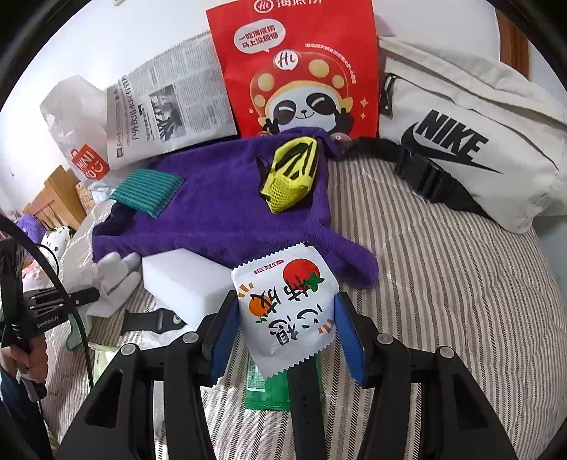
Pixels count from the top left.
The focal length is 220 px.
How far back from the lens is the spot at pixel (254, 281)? Approximately 5 inches
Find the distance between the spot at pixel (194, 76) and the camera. Approximately 10 inches
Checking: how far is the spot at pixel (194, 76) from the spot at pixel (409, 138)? Approximately 13 inches
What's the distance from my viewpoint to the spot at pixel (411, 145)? Approximately 9 inches
